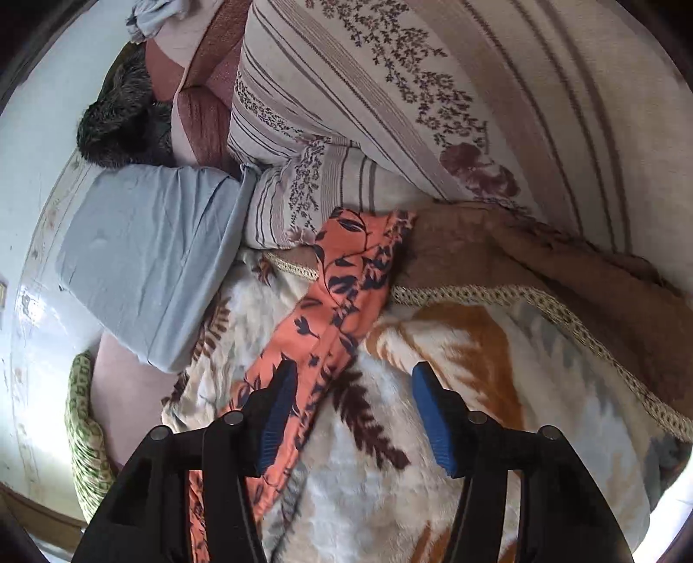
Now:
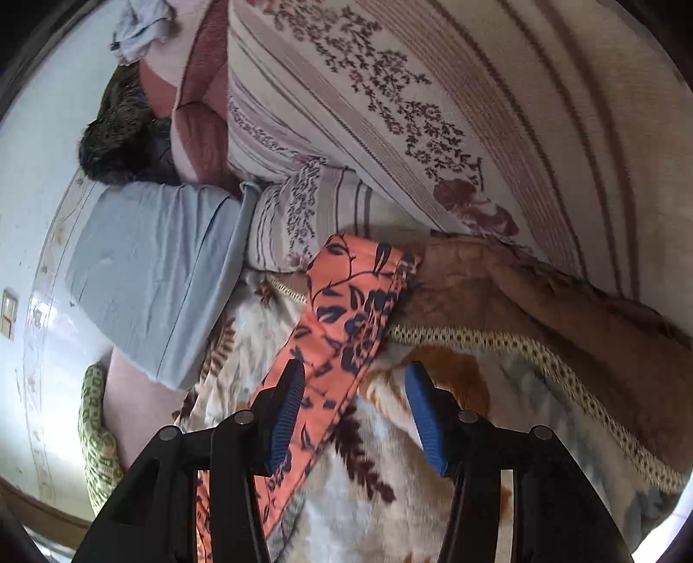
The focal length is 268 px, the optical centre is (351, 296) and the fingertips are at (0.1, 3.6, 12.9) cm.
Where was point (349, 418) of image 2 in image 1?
[355, 384]
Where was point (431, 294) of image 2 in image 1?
[435, 256]
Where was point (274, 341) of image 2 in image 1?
[272, 316]
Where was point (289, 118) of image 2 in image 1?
[302, 92]
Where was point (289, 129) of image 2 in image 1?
[299, 105]
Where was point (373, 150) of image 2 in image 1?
[385, 119]
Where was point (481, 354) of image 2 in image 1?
[489, 305]
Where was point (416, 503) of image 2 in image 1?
[432, 464]
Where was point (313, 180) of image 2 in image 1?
[317, 157]
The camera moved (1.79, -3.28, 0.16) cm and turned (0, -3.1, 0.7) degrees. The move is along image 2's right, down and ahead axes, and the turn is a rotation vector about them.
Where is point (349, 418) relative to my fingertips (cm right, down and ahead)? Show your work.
Same point in image 1: (355, 384)
Lens distortion: too large to triangulate
Depth by eye ≈ 22.2 cm
Right of the camera ≈ -0.2 cm
Down from the camera ≈ 10.8 cm
Offset = (right, down, depth) - fingertips = (-0.2, 10.8, 22.2) - (0.1, 3.6, 12.9) = (-0.3, 7.2, 9.3) cm
Between the fingers? no
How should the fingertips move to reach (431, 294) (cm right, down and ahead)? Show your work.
Same point in image 1: (435, 256)
Lens distortion: small
Corrected for the turn = (435, 256) rotated by (0, 3.1, -0.7) degrees = (451, 254)
Shift in y = 254 - 294 = -40 px
Pixels from centre = 254 - 296 = -42 px
Depth = (focal length * move down - pixels from centre * move ahead) / shift = (268 * (-3.28) - (-42) * 0.16) / (-40) = (-879.04 - (-6.72)) / (-40) = -872.32 / (-40) = 21.8 cm
Right of the camera ≈ 6.7 cm
Down from the camera ≈ -0.2 cm
Offset = (right, down, depth) - fingertips = (6.7, -0.2, 21.8) - (0.1, 3.6, 12.9) = (6.6, -3.8, 8.9) cm
Between the fingers? no
